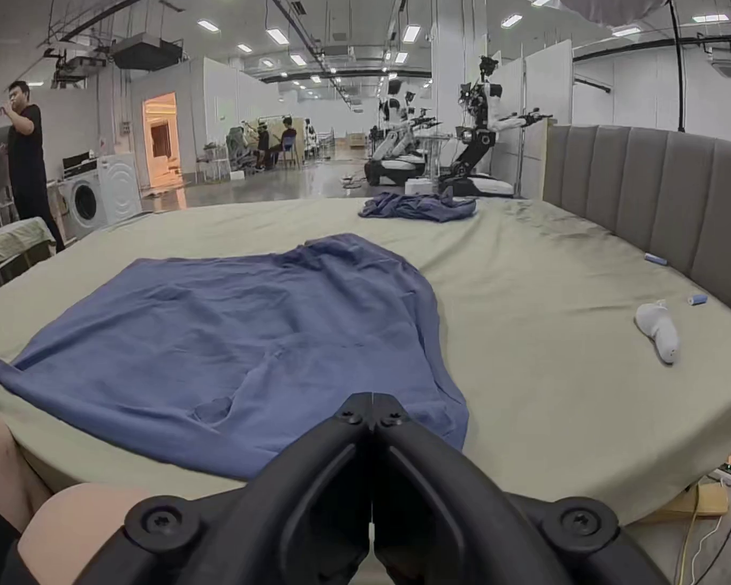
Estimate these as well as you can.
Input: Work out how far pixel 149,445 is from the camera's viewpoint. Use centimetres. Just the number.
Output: 21.0
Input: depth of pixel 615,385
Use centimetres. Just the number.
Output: 26.3
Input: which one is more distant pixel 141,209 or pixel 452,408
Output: pixel 141,209
